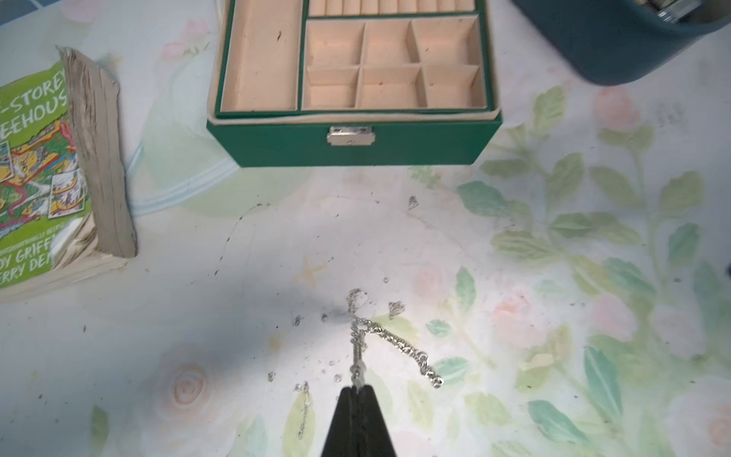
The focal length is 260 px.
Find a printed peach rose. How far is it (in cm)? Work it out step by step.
Position in the image: (613, 318)
Endpoints: (608, 335), (621, 300)
Size in pixels = sqrt((621 - 608)**2 + (335 - 300)**2) = 37 px
Actual size ~ 3.1 cm
Depth = focal length * actual size / size in pixels = 260 * 3.1 / 37 = 21.8 cm
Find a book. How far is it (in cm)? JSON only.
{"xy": [67, 230], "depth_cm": 20.6}
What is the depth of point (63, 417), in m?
0.22
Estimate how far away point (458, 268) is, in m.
0.23
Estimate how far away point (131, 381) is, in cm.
22.2
